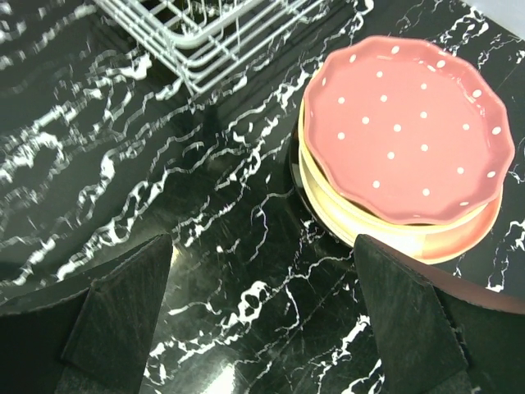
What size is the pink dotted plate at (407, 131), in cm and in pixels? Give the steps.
Physical size ≈ 19.4 cm
Edges: (310, 81), (502, 180)
Size in the image = sqrt((502 - 310)^2 + (180 - 81)^2) = 216 px
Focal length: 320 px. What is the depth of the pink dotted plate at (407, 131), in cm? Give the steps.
Depth = focal length * physical size / size in the image = 320 * 19.4 / 216 = 28.7 cm
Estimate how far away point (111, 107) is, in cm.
38.4
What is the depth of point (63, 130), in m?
0.371
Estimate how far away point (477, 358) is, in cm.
6.4
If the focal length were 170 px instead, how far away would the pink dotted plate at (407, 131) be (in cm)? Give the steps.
Depth = focal length * physical size / size in the image = 170 * 19.4 / 216 = 15.3 cm
